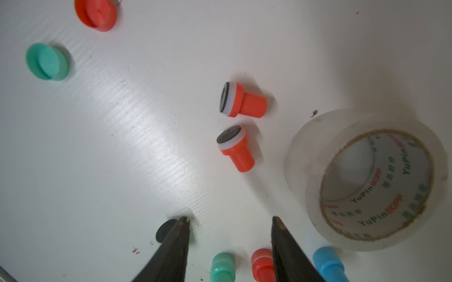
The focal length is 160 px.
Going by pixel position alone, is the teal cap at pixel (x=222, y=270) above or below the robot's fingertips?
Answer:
below
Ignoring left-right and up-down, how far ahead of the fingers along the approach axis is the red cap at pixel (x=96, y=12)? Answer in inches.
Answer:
3.4in
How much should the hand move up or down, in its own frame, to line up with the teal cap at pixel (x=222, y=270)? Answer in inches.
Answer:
down: 3.7in
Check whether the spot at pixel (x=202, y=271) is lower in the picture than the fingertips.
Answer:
yep
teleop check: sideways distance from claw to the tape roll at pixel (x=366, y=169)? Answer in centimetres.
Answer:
right: 13.5cm
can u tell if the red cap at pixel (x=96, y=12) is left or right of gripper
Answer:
left
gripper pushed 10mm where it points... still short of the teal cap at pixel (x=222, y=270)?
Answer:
yep
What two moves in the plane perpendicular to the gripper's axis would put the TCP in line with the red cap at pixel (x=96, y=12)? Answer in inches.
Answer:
left: 4.1in, up: 4.5in
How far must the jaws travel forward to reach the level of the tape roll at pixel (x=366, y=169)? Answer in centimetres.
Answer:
6.7cm
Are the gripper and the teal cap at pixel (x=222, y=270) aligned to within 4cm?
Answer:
nope
